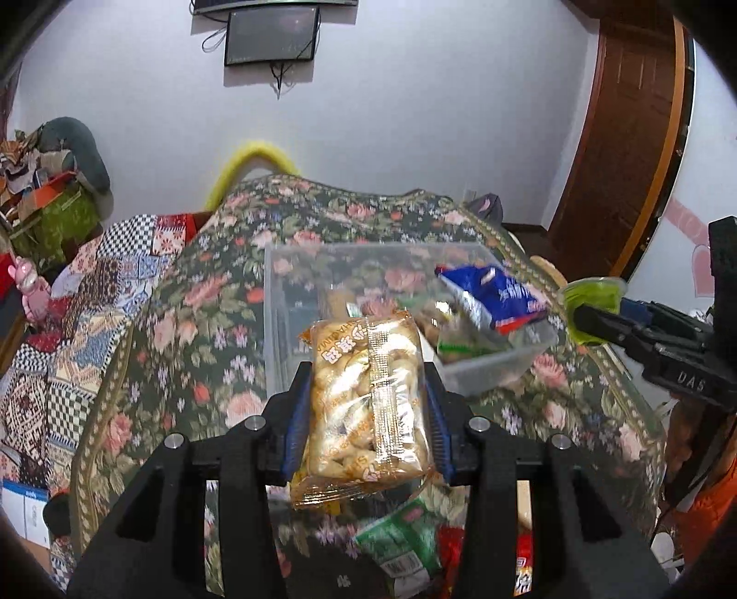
[request] Find a chip bag and give the pixel.
[reply] x=493, y=300
[request] camera to point x=479, y=377 distance pls
Use centimeters.
[reply] 21.3 cm
[request] Depth estimate for the plastic bin located at x=295, y=295, please. Use centimeters.
[reply] 30.7 cm
